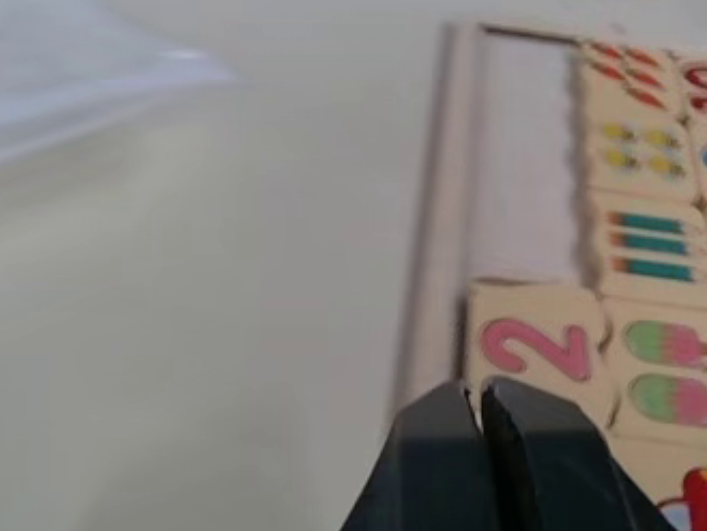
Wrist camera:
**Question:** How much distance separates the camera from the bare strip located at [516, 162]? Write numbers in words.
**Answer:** twenty-one centimetres

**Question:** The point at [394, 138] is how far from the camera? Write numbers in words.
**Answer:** twenty-two centimetres

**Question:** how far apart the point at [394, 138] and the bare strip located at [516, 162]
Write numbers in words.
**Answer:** three centimetres

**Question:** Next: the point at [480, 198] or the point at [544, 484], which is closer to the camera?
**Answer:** the point at [544, 484]

